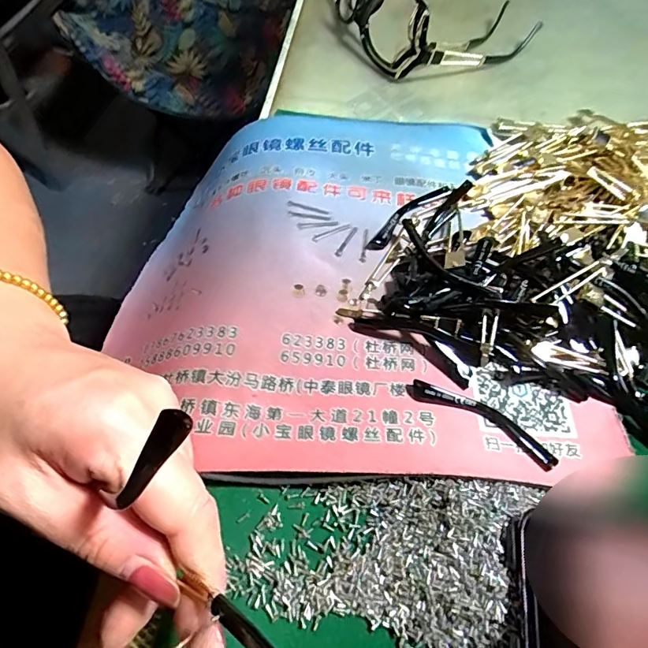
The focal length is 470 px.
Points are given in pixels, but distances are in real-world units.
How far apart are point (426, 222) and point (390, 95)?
0.133m

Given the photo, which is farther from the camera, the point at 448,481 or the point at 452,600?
the point at 448,481

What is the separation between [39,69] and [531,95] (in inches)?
67.66

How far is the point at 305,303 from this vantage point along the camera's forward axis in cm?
25.9

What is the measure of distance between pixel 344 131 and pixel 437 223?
0.322ft

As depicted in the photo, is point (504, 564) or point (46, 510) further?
point (504, 564)

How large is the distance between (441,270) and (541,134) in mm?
160

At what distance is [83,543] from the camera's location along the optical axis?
15.4 centimetres

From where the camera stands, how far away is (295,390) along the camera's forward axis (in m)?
0.234

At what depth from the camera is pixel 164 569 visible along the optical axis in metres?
0.156

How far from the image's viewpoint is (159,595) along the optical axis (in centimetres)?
15.6

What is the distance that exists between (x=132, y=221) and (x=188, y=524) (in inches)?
50.74

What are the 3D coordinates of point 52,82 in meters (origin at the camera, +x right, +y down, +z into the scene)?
(-0.899, -0.800, 1.551)

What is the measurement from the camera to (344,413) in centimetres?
22.8

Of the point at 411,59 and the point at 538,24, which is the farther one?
the point at 538,24

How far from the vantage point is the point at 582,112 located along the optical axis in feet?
1.196

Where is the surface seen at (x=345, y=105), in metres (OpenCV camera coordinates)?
(0.017, -0.169, 0.362)

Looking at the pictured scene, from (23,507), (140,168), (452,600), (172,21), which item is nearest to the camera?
(23,507)

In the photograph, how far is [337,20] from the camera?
1.357 feet

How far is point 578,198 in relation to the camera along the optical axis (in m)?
0.293

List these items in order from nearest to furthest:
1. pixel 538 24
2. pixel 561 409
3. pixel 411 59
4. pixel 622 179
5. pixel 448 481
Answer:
pixel 448 481 < pixel 561 409 < pixel 622 179 < pixel 411 59 < pixel 538 24

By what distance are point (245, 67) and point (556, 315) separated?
1088 millimetres

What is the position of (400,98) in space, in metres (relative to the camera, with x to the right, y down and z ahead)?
(0.060, -0.176, 0.367)
